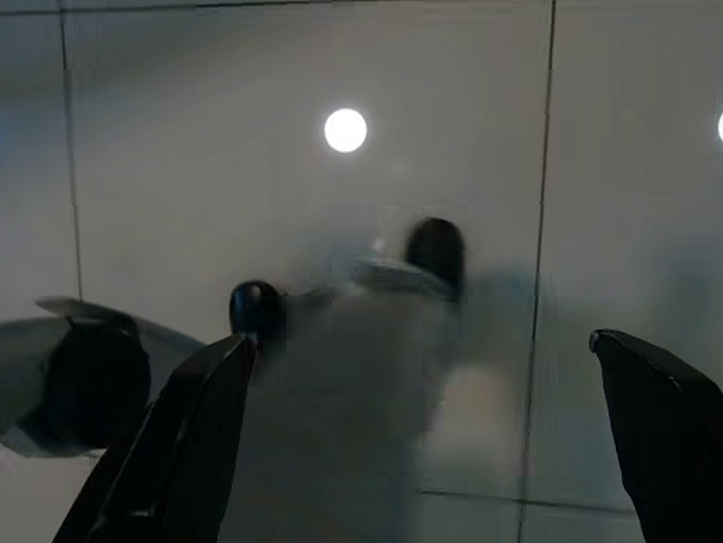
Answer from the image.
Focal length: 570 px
What depth does the camera see the point at (524, 51) at, in m? Return JSON.
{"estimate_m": 0.593}
nearer the camera? the point at (75, 153) or the point at (517, 120)
Return JSON.
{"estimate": "point at (517, 120)"}
quick q: the point at (514, 194) farther from cam than the point at (57, 40)? Return JSON.
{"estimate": false}
What is the distance between the point at (688, 424) and the point at (648, 392), measured point to point, in m? Return JSON.
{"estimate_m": 0.012}
Work out how far the point at (75, 153) is from the point at (57, 40). In m, please. Return JSON.
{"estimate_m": 0.139}
Say the depth of the point at (688, 424). In m, please. Return JSON.
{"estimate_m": 0.082}
